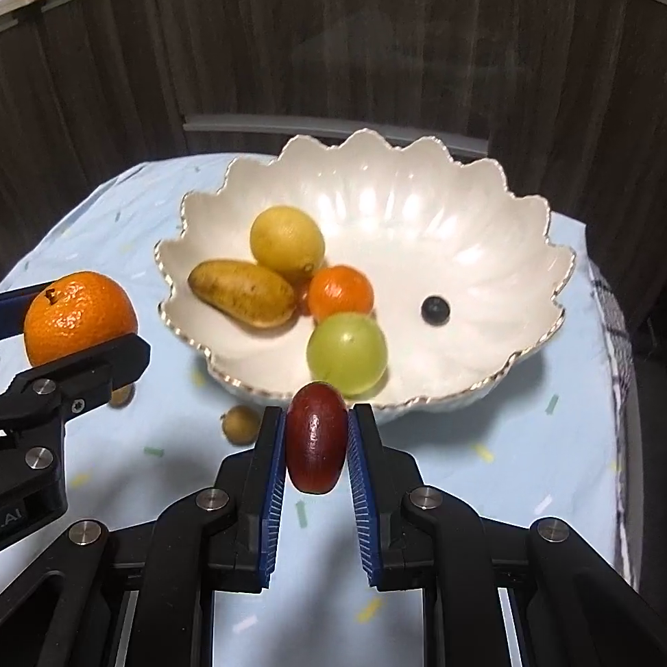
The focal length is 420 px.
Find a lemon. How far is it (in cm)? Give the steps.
Position in the image: (284, 238)
Endpoints: (252, 223), (322, 259)
Span in pixels = sqrt((322 - 252)^2 + (259 - 223)^2) = 79 px
Actual span: about 5.8 cm
Depth = focal length * actual span / span in pixels = 420 * 5.8 / 79 = 30.8 cm
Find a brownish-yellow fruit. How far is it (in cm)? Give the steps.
Position in the image: (246, 290)
Endpoints: (196, 266), (292, 314)
Span in pixels = sqrt((292 - 196)^2 + (314 - 266)^2) = 107 px
Actual span: about 7.5 cm
Depth = focal length * actual span / span in pixels = 420 * 7.5 / 107 = 29.4 cm
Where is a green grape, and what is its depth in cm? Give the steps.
Position in the image: (345, 353)
Endpoints: (313, 332), (385, 372)
Span in pixels = sqrt((385 - 313)^2 + (372 - 332)^2) = 82 px
Actual span: about 4.7 cm
Depth = focal length * actual span / span in pixels = 420 * 4.7 / 82 = 24.1 cm
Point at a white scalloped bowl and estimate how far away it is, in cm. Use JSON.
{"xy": [425, 223], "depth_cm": 35.8}
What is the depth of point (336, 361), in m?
0.237
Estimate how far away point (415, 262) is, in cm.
34.0
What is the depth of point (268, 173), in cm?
36.2
